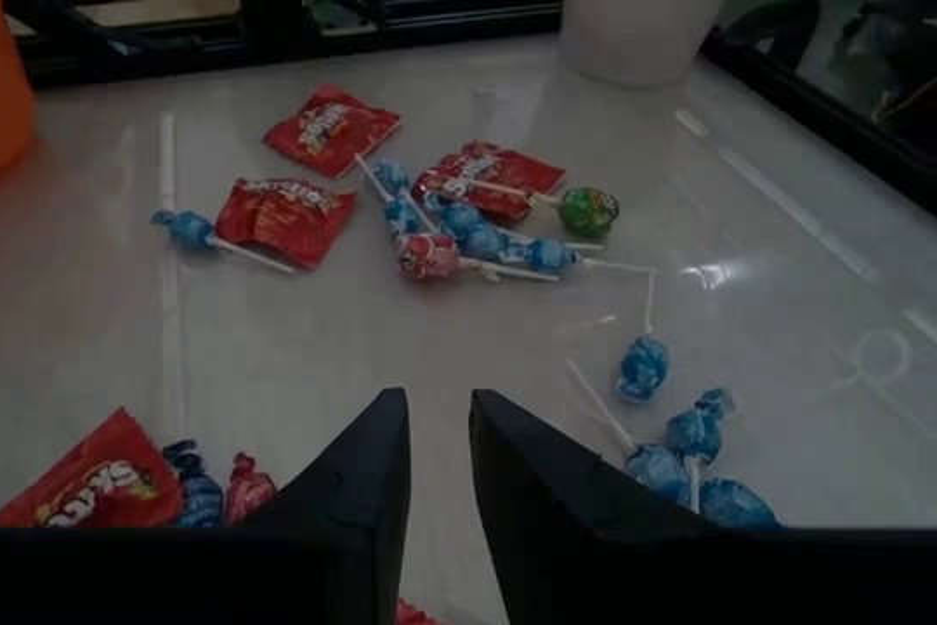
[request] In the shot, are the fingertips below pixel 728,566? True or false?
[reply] False.
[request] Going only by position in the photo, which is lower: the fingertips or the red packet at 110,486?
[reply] The red packet at 110,486 is lower in the photo.
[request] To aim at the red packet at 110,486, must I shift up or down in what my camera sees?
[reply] Looks like down.
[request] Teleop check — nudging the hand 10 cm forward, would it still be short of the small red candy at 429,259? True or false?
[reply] true
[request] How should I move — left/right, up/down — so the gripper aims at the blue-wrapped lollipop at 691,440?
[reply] Shift 11.2 cm to the right and 7.2 cm down.
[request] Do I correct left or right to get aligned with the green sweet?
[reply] Right for the green sweet.
